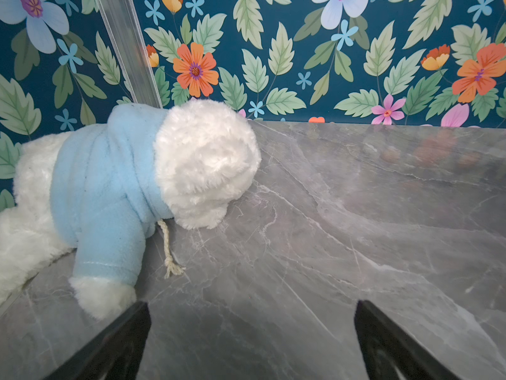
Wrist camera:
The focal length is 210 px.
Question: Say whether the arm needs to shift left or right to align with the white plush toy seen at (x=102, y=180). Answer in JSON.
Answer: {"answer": "left"}

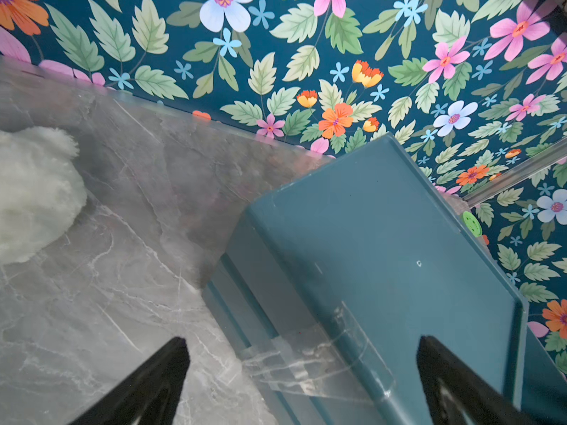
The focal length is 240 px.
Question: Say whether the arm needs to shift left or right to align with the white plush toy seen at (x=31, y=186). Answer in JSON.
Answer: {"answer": "left"}

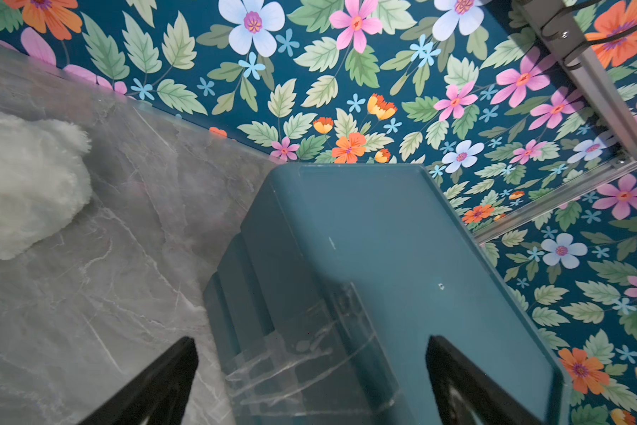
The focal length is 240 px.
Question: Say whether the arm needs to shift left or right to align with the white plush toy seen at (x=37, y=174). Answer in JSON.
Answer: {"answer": "left"}

